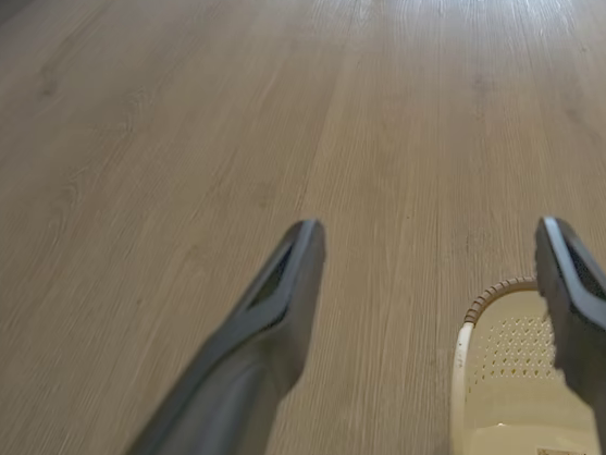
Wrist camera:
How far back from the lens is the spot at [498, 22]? Approx. 105 centimetres
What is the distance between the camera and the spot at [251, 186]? Approx. 79 centimetres
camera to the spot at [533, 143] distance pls Approx. 80 centimetres
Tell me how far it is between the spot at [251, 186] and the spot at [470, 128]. Approx. 36 centimetres
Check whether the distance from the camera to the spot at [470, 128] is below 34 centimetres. No
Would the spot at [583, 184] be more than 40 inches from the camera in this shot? No
